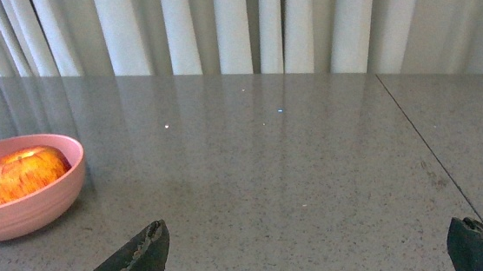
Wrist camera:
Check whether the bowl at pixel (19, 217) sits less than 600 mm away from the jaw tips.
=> yes
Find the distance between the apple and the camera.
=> 310 mm
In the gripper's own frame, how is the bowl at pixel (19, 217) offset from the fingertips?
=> left by 215 mm / down by 121 mm / forward by 141 mm
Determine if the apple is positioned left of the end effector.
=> yes
